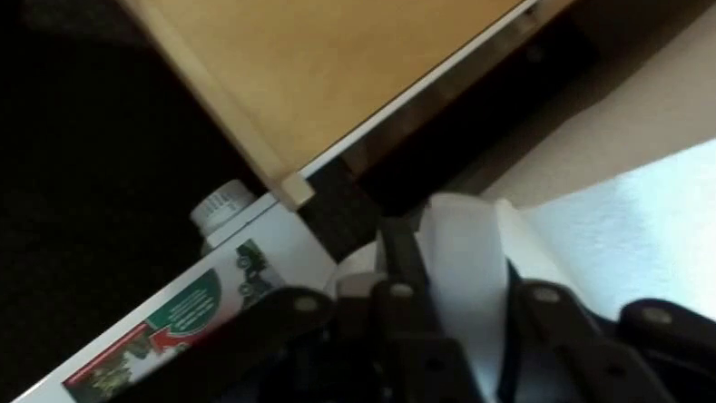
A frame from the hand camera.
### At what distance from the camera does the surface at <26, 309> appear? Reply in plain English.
The surface at <26, 309> sits about 1140mm away.

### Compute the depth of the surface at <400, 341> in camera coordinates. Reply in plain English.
The camera is 104mm from the surface at <400, 341>.

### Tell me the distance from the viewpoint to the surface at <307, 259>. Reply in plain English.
Estimated at 606mm.

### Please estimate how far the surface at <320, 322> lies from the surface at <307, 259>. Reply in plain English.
Around 494mm, point to point.

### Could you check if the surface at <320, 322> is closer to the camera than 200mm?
yes

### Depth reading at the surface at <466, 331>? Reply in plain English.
134mm or so.

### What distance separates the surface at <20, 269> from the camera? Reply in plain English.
I'd say 1148mm.

